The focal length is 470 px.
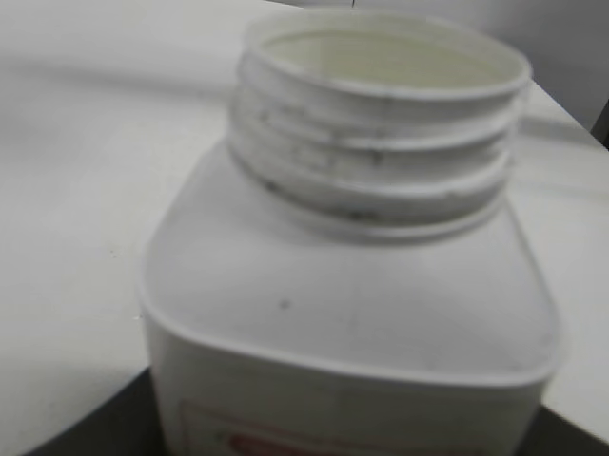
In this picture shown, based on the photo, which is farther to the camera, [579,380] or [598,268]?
[598,268]

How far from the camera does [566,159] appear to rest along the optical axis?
324 millimetres

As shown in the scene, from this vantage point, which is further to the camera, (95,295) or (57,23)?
(57,23)

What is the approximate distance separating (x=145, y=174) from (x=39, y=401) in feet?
0.40

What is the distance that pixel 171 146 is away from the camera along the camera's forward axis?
0.822 feet

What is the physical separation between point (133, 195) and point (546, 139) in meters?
0.29

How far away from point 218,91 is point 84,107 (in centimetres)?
8.7

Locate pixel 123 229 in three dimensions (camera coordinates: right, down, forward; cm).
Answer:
(-7.4, 0.7, 19.1)

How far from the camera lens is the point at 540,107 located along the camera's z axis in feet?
1.31

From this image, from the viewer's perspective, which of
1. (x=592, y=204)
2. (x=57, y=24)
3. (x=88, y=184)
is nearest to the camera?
(x=88, y=184)

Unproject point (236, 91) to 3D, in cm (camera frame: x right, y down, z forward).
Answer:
(-4.5, -8.1, 31.3)

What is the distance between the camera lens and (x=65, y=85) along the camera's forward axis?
0.936 ft

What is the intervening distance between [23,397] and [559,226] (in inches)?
9.82

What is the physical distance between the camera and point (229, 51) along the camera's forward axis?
38.5 centimetres

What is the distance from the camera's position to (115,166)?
0.23m

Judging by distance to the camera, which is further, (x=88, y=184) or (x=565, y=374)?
(x=88, y=184)

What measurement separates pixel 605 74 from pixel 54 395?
679 millimetres

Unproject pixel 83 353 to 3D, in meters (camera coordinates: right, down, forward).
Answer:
(-0.066, 0.042, 0.142)

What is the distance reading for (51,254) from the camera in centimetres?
17.4

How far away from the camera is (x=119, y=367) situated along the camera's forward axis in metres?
0.14

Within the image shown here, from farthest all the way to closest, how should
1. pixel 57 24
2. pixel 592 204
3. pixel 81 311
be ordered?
pixel 57 24 > pixel 592 204 > pixel 81 311

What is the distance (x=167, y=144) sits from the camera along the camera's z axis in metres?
0.25

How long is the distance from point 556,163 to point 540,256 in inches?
4.60
